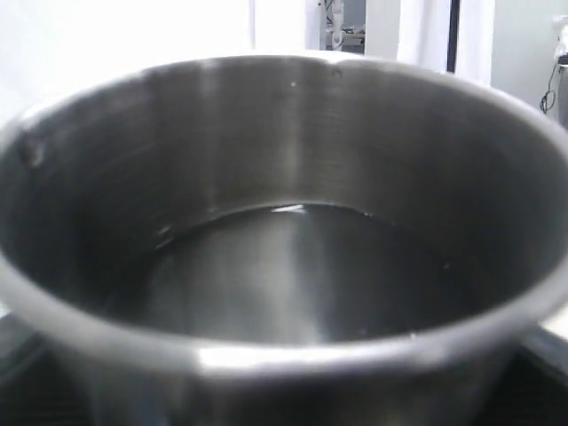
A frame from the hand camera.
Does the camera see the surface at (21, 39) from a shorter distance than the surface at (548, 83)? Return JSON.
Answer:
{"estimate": true}
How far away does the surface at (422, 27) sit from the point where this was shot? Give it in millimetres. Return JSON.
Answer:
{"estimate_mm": 953}
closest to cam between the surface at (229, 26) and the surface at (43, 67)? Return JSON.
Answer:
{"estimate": "surface at (43, 67)"}
